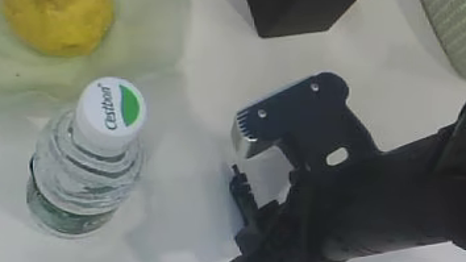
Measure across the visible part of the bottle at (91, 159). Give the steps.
Actual size ≈ 5.7 cm
Endpoints: (47, 124), (130, 189)
Size in the image = √((130 − 47)² + (189 − 124)²) = 105 px
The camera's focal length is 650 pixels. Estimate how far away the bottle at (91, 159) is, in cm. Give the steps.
Distance = focal length × actual size ÷ size in the image = 650 × 5.7 ÷ 105 = 35.3 cm
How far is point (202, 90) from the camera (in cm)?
53.3
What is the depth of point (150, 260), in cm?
47.6
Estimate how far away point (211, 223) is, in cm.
50.3
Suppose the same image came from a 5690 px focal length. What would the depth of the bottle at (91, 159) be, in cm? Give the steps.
Distance = focal length × actual size ÷ size in the image = 5690 × 5.7 ÷ 105 = 308.9 cm
